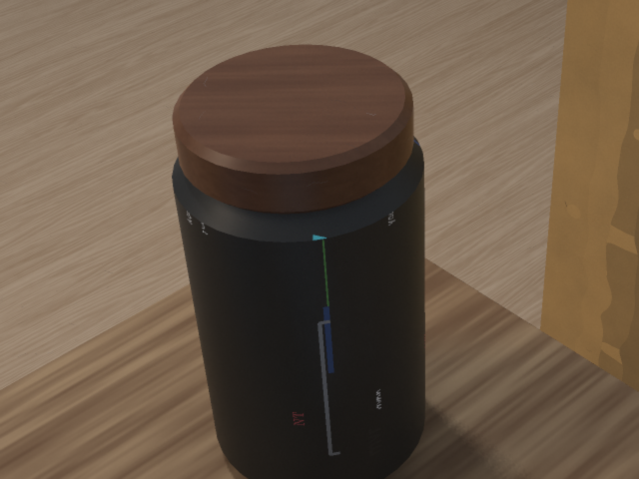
The camera sees the jar located at (306, 259) at a depth of 26.9 centimetres.
Looking through the camera, the point at (36, 141) is about 223.2 centimetres away.
Of the point at (319, 424) and the point at (172, 214), the shallower in depth is the point at (319, 424).
The distance from the camera to the point at (363, 127) is 26.6 centimetres.
The range from the camera to the point at (261, 156) is 25.9 centimetres.
Judging by eye, the point at (411, 239) is 28.6 centimetres from the camera.
The point at (421, 286) lies at roughly 30.5 centimetres from the camera.
